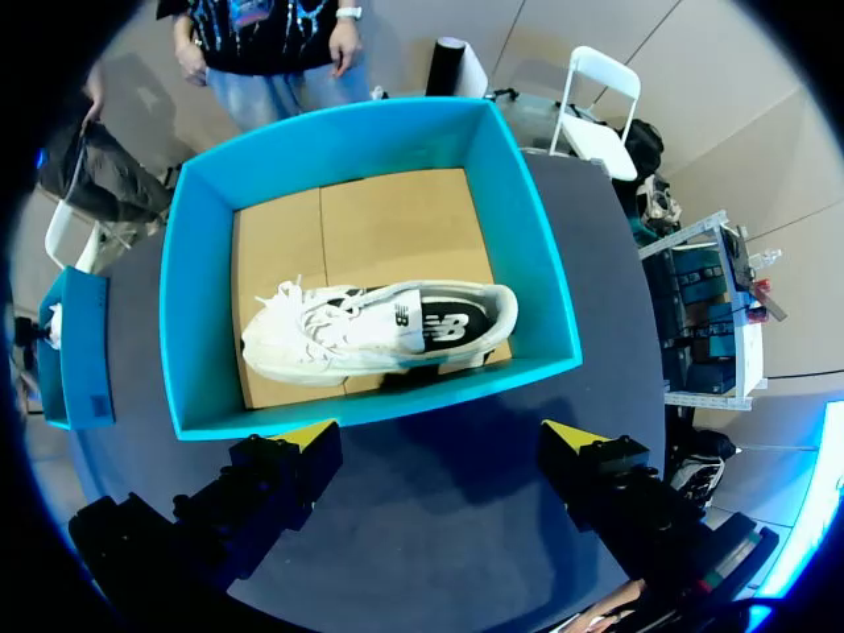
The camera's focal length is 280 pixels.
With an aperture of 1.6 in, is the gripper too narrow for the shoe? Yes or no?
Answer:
Yes
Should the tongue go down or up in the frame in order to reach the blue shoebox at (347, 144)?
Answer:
up
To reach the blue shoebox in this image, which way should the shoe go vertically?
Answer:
up
